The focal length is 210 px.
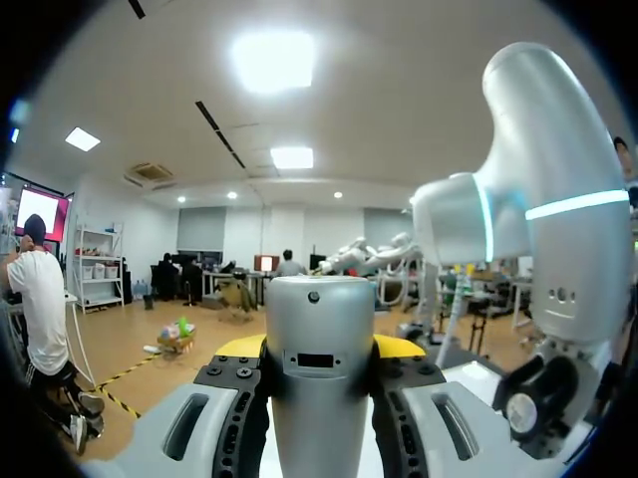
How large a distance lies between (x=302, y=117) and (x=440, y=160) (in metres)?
2.17

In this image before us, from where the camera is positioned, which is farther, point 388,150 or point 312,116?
point 388,150

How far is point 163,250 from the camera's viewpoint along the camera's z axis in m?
4.34

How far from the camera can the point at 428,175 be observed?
10.964ft

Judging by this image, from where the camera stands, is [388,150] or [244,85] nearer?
[244,85]

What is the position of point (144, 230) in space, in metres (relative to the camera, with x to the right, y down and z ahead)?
(-4.271, -0.378, 3.653)

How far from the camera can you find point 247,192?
4.18m

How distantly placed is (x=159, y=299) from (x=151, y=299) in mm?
864

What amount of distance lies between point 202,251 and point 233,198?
5.052ft

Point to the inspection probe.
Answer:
(320, 388)

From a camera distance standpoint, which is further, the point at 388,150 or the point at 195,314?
the point at 195,314

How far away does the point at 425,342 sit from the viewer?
168.7cm

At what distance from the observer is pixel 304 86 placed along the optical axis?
1533mm

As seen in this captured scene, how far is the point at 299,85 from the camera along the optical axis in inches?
57.92

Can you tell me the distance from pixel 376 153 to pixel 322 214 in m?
2.26

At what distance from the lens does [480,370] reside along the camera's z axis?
1.269 ft

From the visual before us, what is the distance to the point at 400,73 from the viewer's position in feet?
4.18

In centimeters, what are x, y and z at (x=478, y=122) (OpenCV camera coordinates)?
(179.7, -143.5, 163.6)
